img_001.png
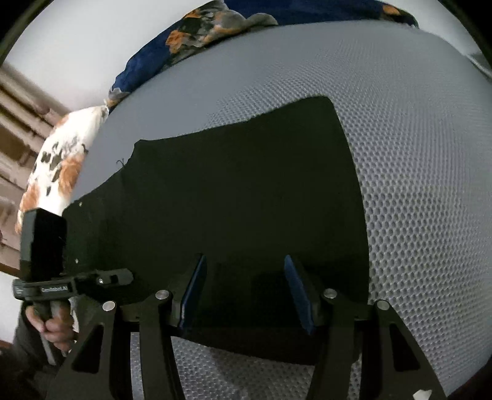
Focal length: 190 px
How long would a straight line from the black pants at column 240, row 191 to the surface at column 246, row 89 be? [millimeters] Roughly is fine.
158 mm.

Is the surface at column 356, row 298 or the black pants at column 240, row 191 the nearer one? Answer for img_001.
The surface at column 356, row 298.

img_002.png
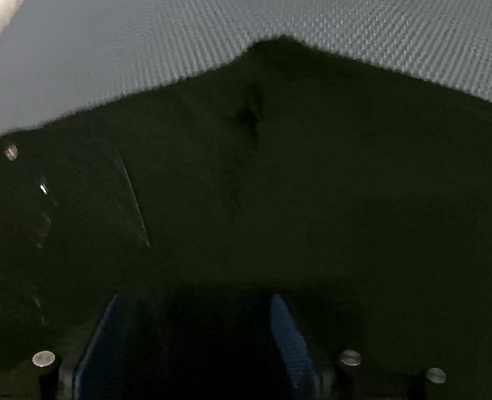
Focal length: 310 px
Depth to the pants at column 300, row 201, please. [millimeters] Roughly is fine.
144 mm.

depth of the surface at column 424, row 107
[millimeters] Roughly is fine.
147 mm.

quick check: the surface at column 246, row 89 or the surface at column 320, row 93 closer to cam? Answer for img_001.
The surface at column 320, row 93.

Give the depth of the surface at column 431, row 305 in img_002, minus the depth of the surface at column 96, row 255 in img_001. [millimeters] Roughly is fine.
-96 mm.

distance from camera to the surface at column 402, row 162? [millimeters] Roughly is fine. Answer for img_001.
114 mm.

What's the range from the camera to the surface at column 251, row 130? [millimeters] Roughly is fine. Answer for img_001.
177 mm.

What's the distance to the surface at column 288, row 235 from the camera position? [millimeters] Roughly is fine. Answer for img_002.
140 mm.

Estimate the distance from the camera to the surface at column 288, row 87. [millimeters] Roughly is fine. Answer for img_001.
190 mm.

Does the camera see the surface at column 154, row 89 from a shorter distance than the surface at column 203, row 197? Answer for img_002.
No.

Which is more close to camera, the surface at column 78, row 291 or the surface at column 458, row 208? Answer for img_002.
The surface at column 458, row 208.

